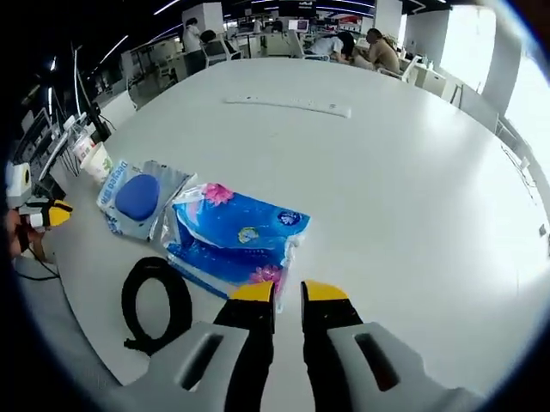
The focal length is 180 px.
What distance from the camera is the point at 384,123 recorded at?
0.311 meters

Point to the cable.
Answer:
(156, 302)

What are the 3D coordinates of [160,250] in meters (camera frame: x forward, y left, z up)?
(0.168, 0.141, -0.057)

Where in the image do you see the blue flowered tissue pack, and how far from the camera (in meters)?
(232,240), 0.158 meters

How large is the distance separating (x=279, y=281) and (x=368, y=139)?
0.856 feet

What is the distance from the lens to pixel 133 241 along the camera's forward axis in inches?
6.81

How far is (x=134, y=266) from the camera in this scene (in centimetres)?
15.1

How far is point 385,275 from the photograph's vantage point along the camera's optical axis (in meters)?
0.147

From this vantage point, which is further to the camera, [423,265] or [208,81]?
[208,81]

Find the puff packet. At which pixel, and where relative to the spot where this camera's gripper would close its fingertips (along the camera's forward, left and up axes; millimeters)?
(137, 196), offset (76, 224, 61)

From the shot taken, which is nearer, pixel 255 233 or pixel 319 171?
pixel 255 233

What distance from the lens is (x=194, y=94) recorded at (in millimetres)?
450

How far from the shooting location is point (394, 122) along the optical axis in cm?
31.7

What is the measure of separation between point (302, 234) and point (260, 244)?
4.6cm

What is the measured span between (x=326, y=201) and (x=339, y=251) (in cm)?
6.0

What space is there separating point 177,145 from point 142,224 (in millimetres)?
169

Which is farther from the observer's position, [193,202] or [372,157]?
[372,157]

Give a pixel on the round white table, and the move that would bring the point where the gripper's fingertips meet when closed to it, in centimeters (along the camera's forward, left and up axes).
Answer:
[412,197], offset (7.2, -16.3, 5.9)

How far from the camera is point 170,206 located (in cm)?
16.2

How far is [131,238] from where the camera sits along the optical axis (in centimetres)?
17.6

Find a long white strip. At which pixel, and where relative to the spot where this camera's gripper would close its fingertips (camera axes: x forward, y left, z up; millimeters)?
(288, 105), offset (219, 1, 256)

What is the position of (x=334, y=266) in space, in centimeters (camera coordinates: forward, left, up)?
(15.8, -4.8, -6.2)
